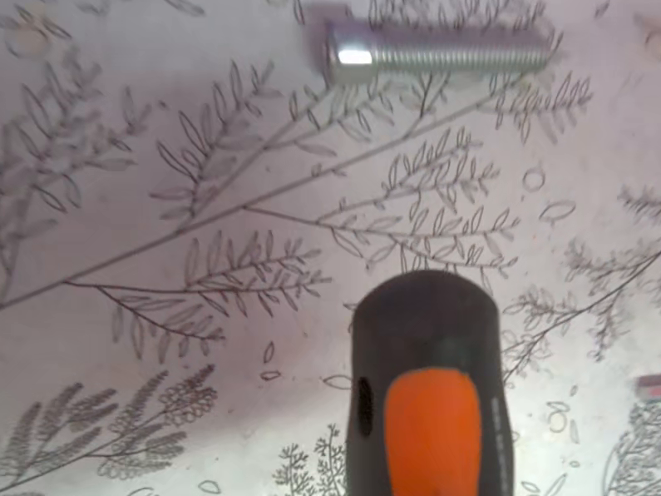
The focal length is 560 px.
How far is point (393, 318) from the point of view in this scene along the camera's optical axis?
78mm

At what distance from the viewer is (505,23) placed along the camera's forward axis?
149 millimetres

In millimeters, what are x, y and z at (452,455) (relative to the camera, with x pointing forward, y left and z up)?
(74, -17, -26)

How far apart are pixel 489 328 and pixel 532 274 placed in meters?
0.084

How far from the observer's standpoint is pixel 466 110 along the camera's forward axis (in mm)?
150

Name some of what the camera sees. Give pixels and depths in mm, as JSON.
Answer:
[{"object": "silver bolt", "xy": [436, 52], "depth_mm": 141}, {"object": "screwdriver", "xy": [425, 416], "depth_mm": 74}]

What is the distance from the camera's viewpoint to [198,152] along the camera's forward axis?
0.478 feet

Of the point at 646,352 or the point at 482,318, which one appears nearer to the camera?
the point at 482,318

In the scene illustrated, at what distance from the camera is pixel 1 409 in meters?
0.146

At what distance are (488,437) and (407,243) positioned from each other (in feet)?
0.261

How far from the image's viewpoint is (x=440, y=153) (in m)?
0.150

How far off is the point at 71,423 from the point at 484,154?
4.76 inches

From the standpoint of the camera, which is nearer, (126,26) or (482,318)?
(482,318)

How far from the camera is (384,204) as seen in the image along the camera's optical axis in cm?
15.0

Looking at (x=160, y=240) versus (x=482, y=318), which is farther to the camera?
(x=160, y=240)

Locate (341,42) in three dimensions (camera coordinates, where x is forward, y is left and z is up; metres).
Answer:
(0.134, -0.003, 0.045)

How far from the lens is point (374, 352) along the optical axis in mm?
79
